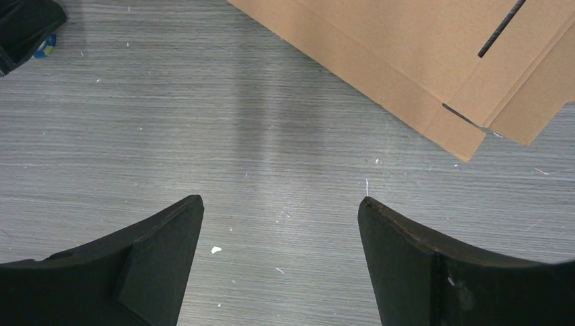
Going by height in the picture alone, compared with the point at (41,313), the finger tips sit higher.
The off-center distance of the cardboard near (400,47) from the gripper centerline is 0.090 m to the right.
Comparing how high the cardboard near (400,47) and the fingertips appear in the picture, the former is higher.
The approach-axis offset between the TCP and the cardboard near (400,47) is 0.125 m.
